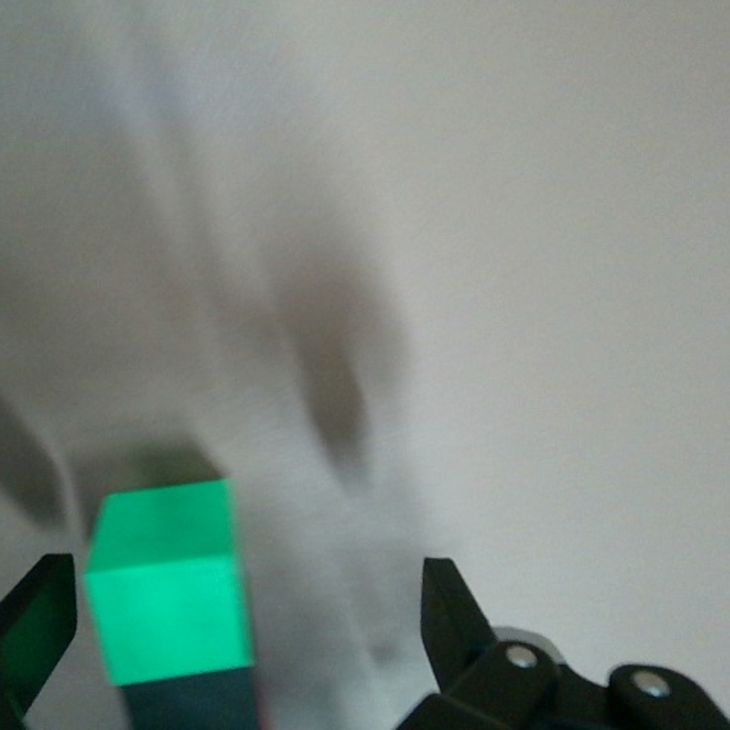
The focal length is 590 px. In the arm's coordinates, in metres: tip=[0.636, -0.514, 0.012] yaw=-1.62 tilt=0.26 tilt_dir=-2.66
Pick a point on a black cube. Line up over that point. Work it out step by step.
Black cube: pixel (193, 703)
Going straight down, the gripper lands at: (246, 563)
Error right in the image ≈ -0.016 m
Error up in the image ≈ -0.014 m
Image right, in the arm's axes = (cos(yaw), sin(yaw)) = (cos(-1.62), sin(-1.62)) = (-0.049, -0.999)
Image up, in the arm's axes = (-sin(yaw), cos(yaw)) = (0.999, -0.049)
Move = error right · image right + error up · image up = -0.016 · (-0.049, -0.999) + (-0.014) · (0.999, -0.049) = (-0.013, 0.017) m
Target = tip + move = (0.636, -0.514) + (-0.013, 0.017) = (0.623, -0.497) m
Distance to move = √((-0.013)² + 0.017²) = 0.021 m
Lined up before moving (within 0.02 m)? 0.021 ≥ 0.02, so no
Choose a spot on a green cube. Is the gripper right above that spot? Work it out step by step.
Green cube: pixel (169, 586)
Going straight down, the gripper lands at: (246, 563)
Error right in the image ≈ -0.019 m
Error up in the image ≈ 0.024 m, after correcting for the viewing angle (in raw pixels, the point is below the landing spot)
Image right, in the arm's axes = (cos(yaw), sin(yaw)) = (cos(-1.62), sin(-1.62)) = (-0.049, -0.999)
Image up, in the arm's axes = (-sin(yaw), cos(yaw)) = (0.999, -0.049)
Move = error right · image right + error up · image up = -0.019 · (-0.049, -0.999) + 0.024 · (0.999, -0.049) = (0.025, 0.018) m
Target = tip + move = (0.636, -0.514) + (0.025, 0.018) = (0.661, -0.496) m
Distance to move = √(0.025² + 0.018²) = 0.031 m
Lined up (within 0.02 m)? 0.031 ≥ 0.02, so no
